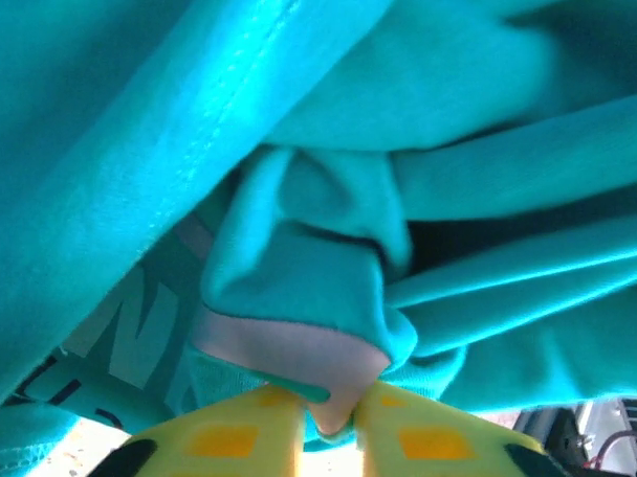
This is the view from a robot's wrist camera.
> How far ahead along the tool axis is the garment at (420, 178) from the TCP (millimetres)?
12 millimetres
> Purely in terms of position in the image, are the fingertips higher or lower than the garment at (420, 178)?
lower
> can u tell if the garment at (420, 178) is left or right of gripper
right
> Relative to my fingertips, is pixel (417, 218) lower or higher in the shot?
higher
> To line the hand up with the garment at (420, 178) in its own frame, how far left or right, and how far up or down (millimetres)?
right: 18 millimetres, then up: 49 millimetres
